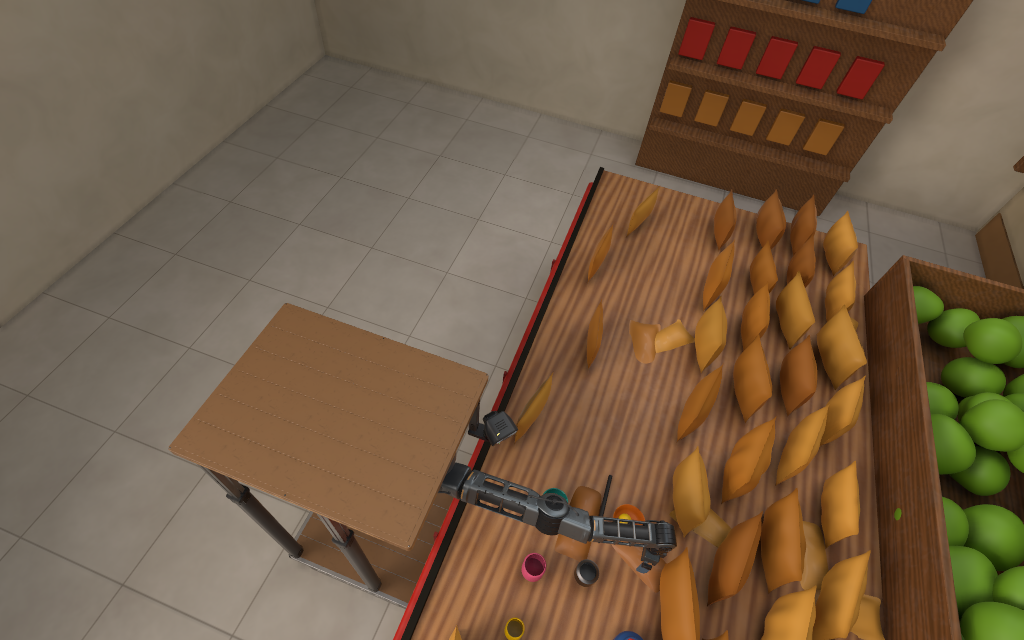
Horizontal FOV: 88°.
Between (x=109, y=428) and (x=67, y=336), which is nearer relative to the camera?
(x=109, y=428)

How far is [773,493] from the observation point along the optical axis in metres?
2.12

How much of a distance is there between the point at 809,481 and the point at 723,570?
26.27 inches

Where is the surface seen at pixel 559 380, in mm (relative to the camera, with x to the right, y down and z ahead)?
(209, 267, 2357)

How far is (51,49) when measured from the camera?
3076 mm

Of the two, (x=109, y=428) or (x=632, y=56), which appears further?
(x=632, y=56)

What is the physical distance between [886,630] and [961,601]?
0.830 feet

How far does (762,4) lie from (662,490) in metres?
3.14

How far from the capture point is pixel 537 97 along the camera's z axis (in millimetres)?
4994

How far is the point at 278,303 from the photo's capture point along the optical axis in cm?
355.8

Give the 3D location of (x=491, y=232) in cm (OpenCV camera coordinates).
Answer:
(-15.7, -67.1, 410.4)

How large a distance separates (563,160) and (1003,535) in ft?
12.39

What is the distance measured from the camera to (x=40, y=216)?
10.859ft

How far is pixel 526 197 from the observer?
14.350 ft

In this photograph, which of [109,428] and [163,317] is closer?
[109,428]

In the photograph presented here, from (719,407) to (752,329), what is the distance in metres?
0.39

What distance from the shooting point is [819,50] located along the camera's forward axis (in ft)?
11.69

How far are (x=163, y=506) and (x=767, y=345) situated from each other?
313.0cm

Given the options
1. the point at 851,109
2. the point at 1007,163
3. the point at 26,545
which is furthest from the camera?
the point at 1007,163

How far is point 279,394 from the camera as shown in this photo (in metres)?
1.64

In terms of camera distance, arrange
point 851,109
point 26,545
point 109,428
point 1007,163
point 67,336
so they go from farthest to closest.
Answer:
point 1007,163 → point 851,109 → point 67,336 → point 109,428 → point 26,545

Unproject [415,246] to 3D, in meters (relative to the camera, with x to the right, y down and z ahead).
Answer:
(-0.714, -0.544, 3.958)

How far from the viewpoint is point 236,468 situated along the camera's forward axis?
59.04 inches
